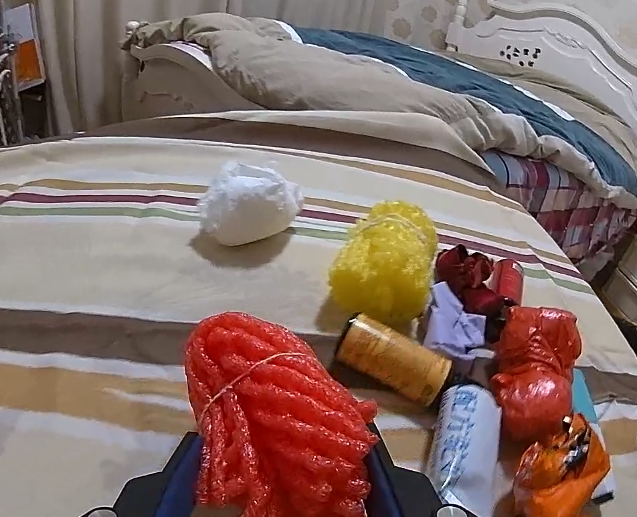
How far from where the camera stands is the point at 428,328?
0.631 feet

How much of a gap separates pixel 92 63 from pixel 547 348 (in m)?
1.967

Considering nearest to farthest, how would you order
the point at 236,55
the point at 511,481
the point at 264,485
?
the point at 264,485 < the point at 511,481 < the point at 236,55

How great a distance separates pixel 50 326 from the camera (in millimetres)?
168

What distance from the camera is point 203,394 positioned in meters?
0.106

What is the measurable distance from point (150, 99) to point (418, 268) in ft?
4.596

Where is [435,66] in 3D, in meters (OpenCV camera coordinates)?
(0.425, -0.700, 1.318)

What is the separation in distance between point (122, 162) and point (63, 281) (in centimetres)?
15.8

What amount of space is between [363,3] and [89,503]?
2.650 meters

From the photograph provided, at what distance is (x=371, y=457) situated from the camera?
93mm

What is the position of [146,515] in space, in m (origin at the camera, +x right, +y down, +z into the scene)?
(-0.035, 0.051, 0.066)

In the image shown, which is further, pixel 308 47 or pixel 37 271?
pixel 308 47

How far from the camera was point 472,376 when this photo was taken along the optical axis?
19.7cm

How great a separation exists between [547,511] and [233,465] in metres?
0.113

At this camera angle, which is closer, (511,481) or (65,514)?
(65,514)

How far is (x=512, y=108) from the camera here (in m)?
0.668

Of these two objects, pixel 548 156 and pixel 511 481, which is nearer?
pixel 511 481

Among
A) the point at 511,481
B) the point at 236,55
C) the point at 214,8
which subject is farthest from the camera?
the point at 214,8

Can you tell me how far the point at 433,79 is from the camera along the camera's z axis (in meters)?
0.766

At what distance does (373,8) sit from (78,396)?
268.1 centimetres

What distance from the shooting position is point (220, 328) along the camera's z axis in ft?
0.383

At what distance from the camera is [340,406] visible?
0.343ft

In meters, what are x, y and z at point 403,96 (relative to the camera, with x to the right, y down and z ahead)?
(0.117, -0.224, 0.525)
